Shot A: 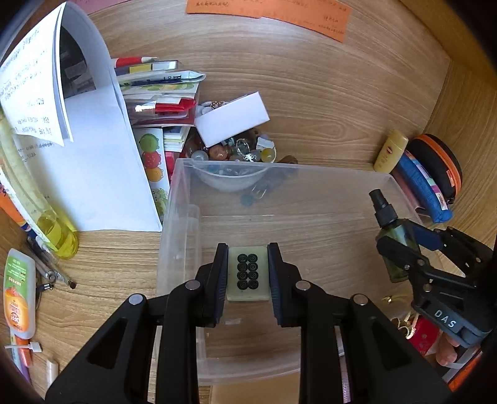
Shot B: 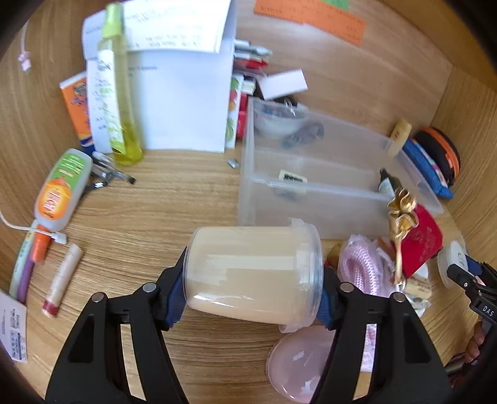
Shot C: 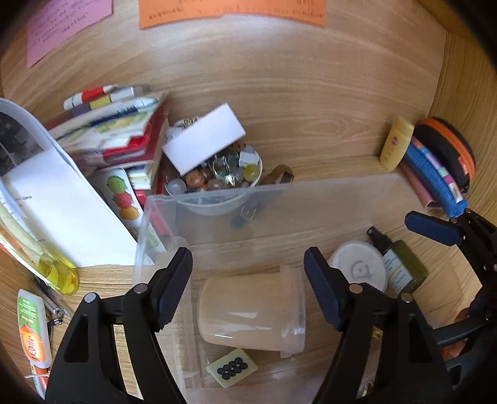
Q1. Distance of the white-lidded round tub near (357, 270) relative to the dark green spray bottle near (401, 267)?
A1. 4.9 centimeters

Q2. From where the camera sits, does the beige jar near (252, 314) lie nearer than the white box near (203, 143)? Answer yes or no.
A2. Yes

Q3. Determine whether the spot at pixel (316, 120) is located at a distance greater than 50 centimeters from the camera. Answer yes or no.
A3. No

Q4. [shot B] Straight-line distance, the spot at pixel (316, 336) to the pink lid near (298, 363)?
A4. 2.7 centimeters

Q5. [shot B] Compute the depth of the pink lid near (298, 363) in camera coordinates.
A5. 9.5 centimeters

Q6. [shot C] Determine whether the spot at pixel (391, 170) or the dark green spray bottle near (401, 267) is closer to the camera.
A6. The dark green spray bottle near (401, 267)

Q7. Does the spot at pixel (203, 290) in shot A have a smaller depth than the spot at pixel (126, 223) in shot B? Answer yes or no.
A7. Yes

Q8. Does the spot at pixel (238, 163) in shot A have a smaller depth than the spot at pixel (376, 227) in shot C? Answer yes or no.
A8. Yes

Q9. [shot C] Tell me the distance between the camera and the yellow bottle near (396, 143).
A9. 24.9 centimeters

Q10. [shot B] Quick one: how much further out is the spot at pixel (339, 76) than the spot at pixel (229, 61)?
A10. 11.7 centimeters

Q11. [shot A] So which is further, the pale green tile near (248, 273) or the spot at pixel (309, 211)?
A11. The spot at pixel (309, 211)

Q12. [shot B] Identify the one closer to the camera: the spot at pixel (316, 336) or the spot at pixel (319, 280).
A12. The spot at pixel (319, 280)

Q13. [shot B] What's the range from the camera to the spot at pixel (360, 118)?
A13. 35.2 centimeters

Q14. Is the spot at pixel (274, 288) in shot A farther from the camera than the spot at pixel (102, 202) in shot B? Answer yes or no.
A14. No

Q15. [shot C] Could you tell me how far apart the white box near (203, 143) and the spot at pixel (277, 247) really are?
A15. 12.7 centimeters

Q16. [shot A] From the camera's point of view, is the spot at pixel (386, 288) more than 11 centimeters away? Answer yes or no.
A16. Yes

